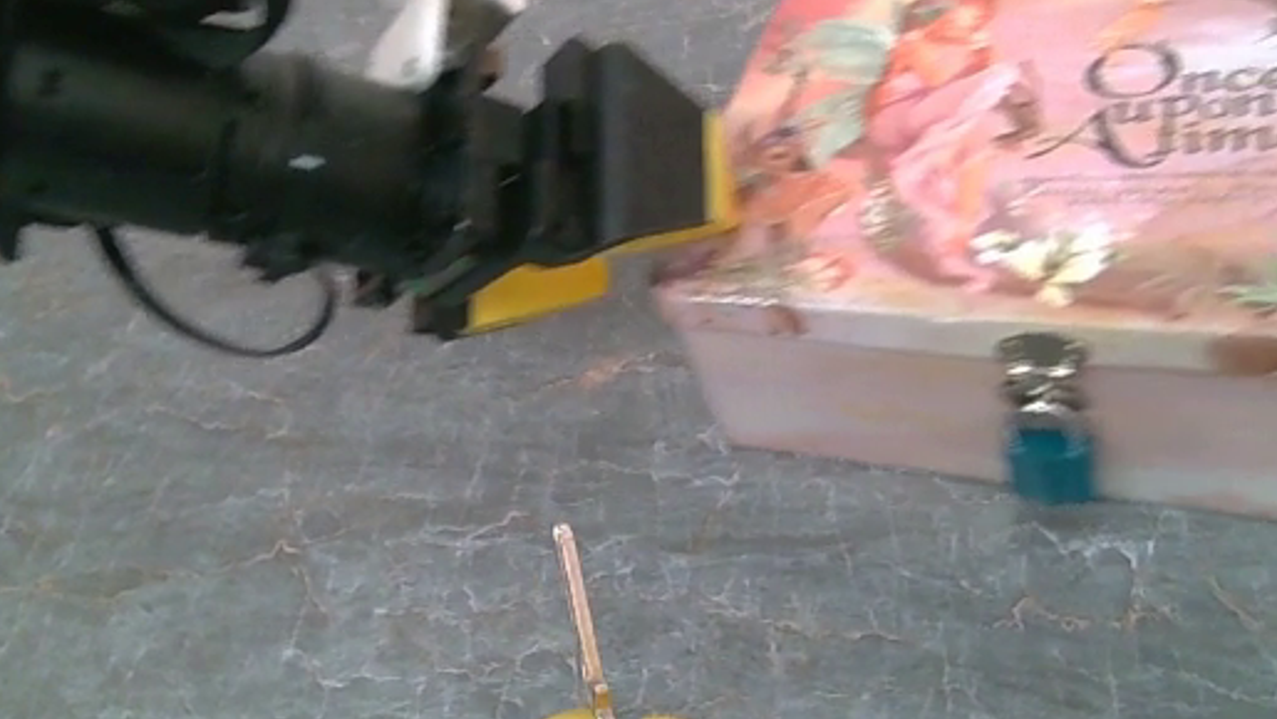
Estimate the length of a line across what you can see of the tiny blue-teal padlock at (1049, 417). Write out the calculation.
Actual span ≈ 2.0 cm
Opposite edges: (1011, 420), (1085, 416)
Apparent span = √((1085 − 1011)² + (420 − 416)²) = 74 px
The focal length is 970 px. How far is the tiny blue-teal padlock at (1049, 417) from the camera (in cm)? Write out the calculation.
Depth = focal length × actual span / apparent span = 970 × 2.0 / 74 = 26.2 cm
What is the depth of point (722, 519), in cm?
34.9
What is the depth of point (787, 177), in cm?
32.3
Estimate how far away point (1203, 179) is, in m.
0.267
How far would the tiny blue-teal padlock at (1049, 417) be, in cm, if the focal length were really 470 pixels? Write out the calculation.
Depth = focal length × actual span / apparent span = 470 × 2.0 / 74 = 12.7 cm
